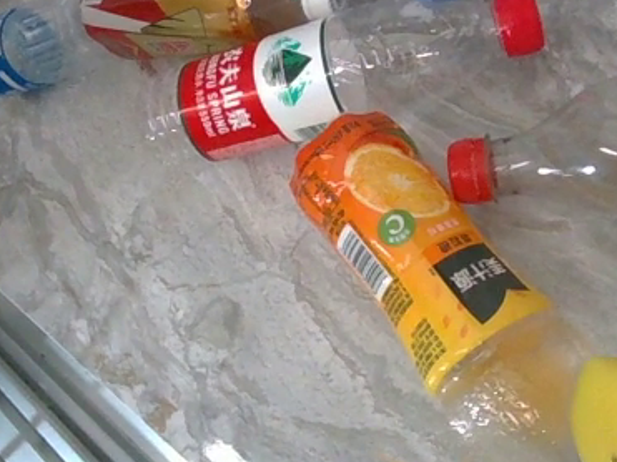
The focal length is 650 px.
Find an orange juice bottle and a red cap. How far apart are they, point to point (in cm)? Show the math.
Orange juice bottle: pixel (498, 359), depth ≈ 24.6 cm
Red cap: pixel (516, 10), depth ≈ 30.7 cm
Offset across the image ≈ 15.0 cm
Depth offset = 30.7 - 24.6 = 6.1 cm
Distance = sqrt(offset across the image^2 + depth offset^2) = sqrt(15.0^2 + 6.1^2) = 16.2 cm
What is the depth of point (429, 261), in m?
0.267
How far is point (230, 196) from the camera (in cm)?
40.3
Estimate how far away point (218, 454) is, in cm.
34.6
